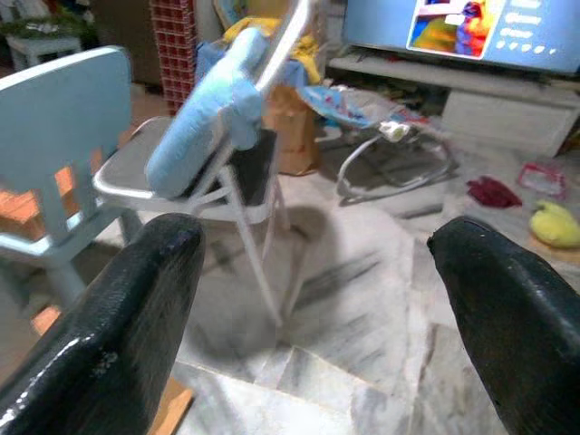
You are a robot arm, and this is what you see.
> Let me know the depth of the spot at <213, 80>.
22.7 inches
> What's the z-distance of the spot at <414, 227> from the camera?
52.4 inches
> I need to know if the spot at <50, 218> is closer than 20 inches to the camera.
nope
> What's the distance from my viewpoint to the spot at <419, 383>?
34.6 inches
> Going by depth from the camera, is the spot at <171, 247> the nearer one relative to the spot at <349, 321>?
yep
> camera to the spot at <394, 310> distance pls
40.8 inches
